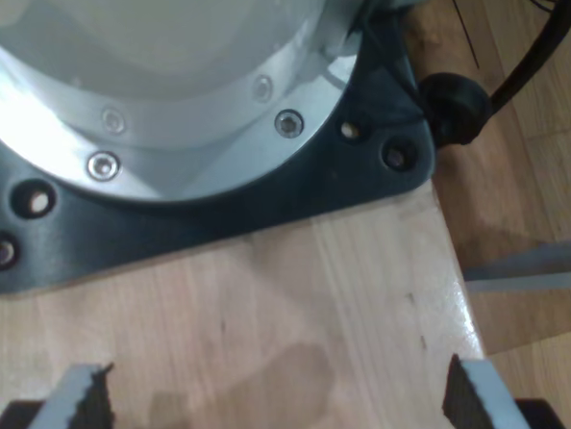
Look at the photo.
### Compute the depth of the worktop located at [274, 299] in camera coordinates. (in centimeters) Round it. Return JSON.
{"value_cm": 18}

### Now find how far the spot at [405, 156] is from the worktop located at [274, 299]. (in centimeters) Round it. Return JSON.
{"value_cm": 6}

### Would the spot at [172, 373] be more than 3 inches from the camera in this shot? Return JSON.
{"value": true}

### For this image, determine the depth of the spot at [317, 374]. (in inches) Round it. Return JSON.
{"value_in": 7}

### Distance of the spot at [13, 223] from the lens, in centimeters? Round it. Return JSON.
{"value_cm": 17}

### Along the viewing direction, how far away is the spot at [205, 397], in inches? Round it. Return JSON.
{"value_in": 7}

